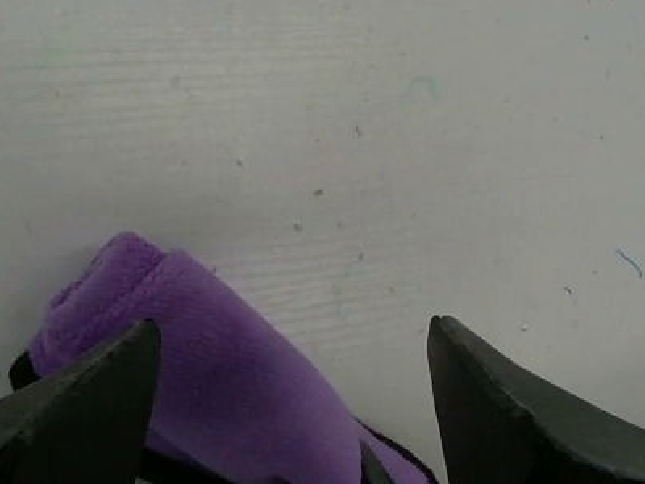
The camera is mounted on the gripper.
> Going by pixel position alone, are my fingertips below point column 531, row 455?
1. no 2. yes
1
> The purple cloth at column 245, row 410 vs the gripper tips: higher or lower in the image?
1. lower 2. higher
1
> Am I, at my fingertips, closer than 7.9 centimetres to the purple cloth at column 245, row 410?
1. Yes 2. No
1
